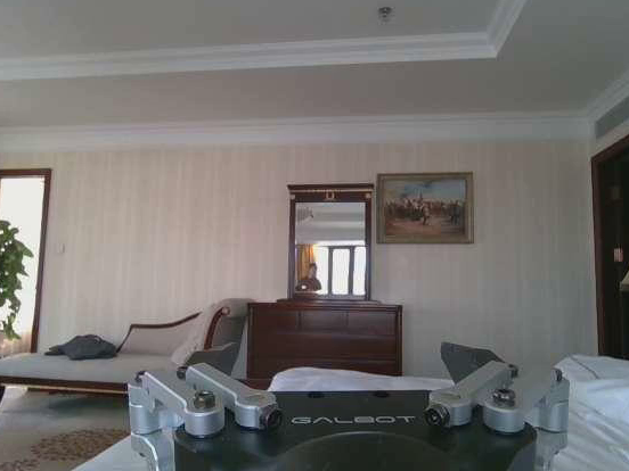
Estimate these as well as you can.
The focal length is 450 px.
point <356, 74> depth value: 123 in
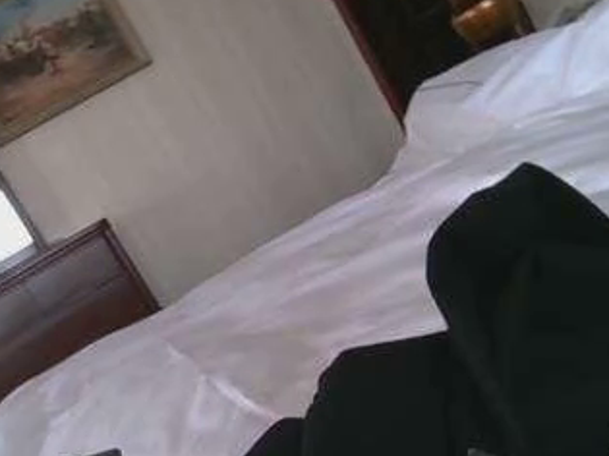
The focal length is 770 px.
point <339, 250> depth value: 41 in
